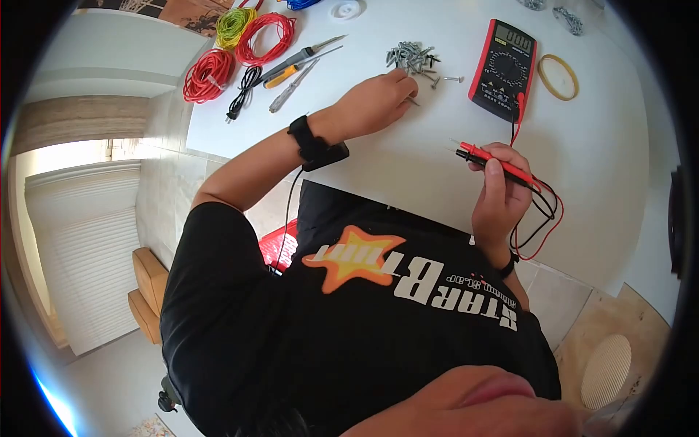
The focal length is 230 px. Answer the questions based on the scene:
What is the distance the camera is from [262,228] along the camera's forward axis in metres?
1.453

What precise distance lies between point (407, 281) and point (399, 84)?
0.240 m

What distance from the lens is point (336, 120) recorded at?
0.254 m

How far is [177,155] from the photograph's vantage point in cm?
192.5

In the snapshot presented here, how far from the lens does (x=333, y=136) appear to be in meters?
0.260

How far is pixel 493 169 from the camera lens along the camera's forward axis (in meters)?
0.185

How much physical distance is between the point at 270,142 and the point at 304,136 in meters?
0.048

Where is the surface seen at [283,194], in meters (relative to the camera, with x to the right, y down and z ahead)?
(-0.351, -0.161, 1.258)

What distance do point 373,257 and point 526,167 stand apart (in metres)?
0.192

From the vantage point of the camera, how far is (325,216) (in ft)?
1.651

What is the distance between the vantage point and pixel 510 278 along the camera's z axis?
0.863 ft

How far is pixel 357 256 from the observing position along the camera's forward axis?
0.222 meters

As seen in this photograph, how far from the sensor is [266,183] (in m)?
0.290

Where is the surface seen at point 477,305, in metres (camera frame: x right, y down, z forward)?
(0.129, 0.080, 0.180)

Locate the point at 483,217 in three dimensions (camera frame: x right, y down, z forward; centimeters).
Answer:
(15.4, -0.6, 21.5)
